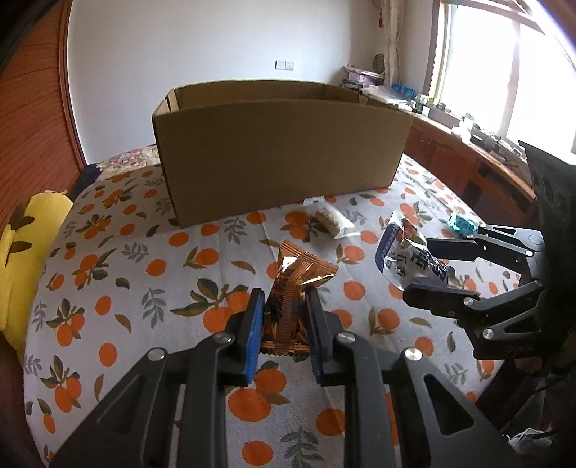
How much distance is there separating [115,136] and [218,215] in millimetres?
2037

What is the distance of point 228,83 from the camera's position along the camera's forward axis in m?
0.310

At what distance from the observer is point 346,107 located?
18.9 centimetres

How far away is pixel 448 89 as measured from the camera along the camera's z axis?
1178mm

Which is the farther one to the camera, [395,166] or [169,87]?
[169,87]

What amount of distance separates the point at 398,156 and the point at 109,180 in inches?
18.64

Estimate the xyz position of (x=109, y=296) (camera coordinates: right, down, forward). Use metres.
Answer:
(-0.163, 0.053, 0.150)

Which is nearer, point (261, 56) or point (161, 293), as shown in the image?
point (161, 293)

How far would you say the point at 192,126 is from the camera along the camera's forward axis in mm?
149

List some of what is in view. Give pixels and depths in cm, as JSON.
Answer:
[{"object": "cardboard box", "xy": [281, 151], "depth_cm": 20.2}, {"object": "bed cover", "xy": [144, 281], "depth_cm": 16.8}]

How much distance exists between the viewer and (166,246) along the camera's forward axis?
7.85 inches

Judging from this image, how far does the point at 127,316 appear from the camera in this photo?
0.141 m

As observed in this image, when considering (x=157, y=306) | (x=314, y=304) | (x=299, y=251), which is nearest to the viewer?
(x=314, y=304)

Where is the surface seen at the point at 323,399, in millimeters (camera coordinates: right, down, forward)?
(24, 106, 117)

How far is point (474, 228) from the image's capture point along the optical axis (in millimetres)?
242

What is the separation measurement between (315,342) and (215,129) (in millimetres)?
168

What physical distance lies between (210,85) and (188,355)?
397 millimetres

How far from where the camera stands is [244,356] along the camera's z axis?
2.82 inches
